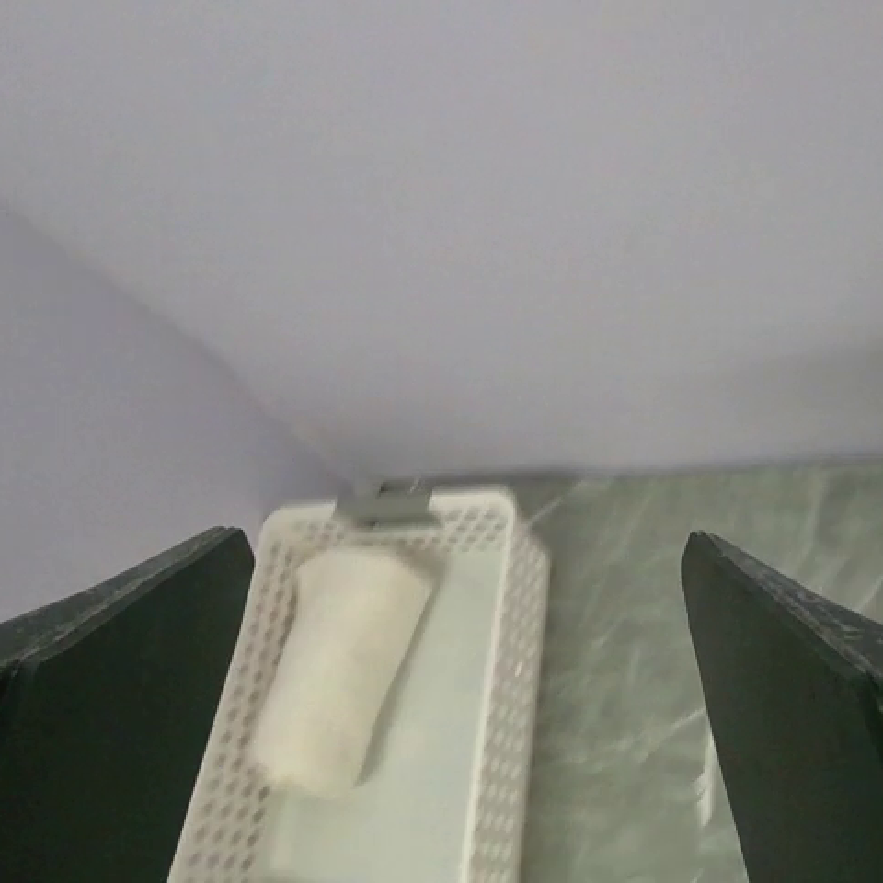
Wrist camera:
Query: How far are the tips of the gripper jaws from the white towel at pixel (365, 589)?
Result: 41.9 centimetres.
